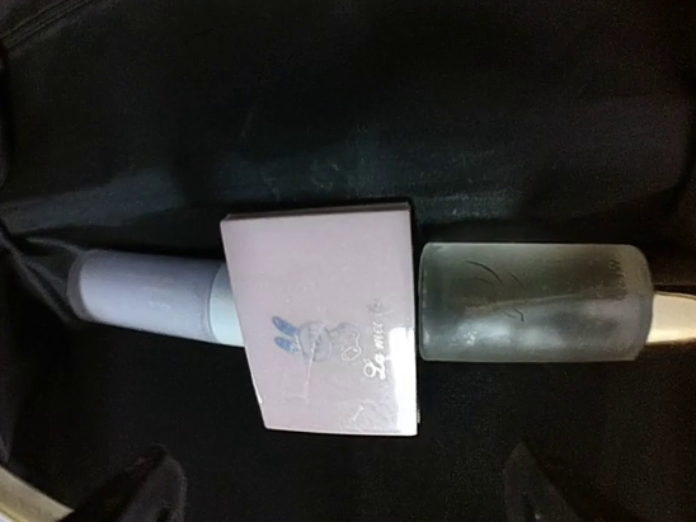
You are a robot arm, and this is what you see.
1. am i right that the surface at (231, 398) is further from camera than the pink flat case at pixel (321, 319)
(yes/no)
yes
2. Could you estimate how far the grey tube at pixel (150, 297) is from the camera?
around 152 millimeters
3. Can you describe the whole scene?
Three items lie in a rough row on dark, creased fabric. A pale tube is on the left, a flat square case with a blue-eared cartoon character is in the middle, and a frosted, see-through cylinder is on the right. Dark, blurry shapes show along the bottom edge.
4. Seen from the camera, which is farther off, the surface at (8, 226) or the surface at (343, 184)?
the surface at (8, 226)
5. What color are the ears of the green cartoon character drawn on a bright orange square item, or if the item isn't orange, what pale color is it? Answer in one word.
Pink
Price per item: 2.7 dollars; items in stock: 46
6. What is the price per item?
The price per item is 2.7 dollars.
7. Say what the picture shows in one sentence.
A pale pink square case with a cartoon drawing lies between a pale lavender tube and a frosted cylindrical container on black fabric.
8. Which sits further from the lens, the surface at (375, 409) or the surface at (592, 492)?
the surface at (375, 409)
